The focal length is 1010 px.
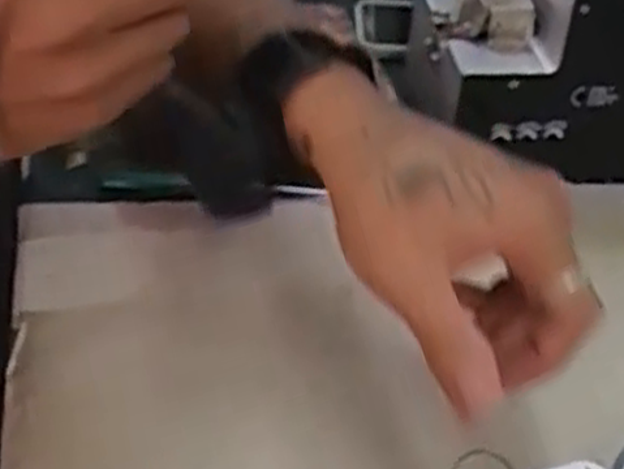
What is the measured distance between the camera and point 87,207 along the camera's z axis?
1.771 ft

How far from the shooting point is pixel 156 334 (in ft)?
1.57

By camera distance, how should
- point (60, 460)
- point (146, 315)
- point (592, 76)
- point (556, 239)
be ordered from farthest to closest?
point (592, 76)
point (146, 315)
point (60, 460)
point (556, 239)

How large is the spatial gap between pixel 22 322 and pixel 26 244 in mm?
55

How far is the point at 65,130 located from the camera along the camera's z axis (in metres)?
0.39

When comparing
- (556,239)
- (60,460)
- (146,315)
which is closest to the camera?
(556,239)

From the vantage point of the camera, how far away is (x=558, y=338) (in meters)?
0.40

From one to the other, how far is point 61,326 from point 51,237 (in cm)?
6.2

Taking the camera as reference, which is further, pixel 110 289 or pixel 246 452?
pixel 110 289

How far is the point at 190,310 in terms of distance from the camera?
1.614 ft

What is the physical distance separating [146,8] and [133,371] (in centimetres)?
16.9

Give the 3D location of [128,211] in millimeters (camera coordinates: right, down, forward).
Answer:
(-97, -12, 541)

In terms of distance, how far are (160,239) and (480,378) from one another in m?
0.22

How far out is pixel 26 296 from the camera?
48.4 centimetres

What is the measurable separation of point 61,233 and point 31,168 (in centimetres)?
5.4

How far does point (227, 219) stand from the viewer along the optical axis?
0.55 meters

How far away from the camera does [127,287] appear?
496 millimetres

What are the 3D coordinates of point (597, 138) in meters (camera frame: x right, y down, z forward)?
(0.164, -0.055, 0.569)

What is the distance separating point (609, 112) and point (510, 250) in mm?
215

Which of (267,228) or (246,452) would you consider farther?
(267,228)

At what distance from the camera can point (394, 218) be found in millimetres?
388

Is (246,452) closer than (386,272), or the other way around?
(386,272)

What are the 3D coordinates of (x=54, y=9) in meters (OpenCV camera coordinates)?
(-0.087, -0.076, 0.347)
